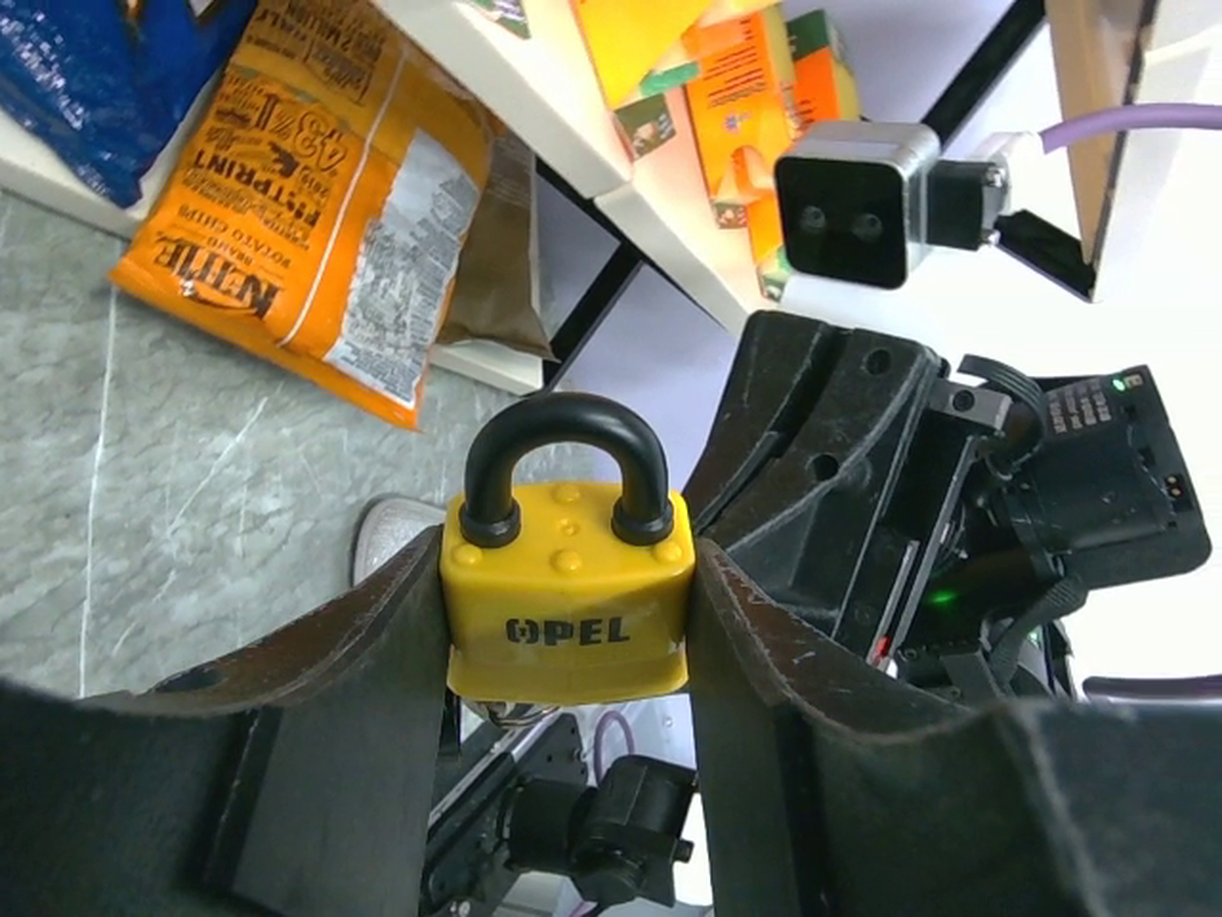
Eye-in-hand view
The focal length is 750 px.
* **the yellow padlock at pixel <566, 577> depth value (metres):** 0.124
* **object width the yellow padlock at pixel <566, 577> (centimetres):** 4.3
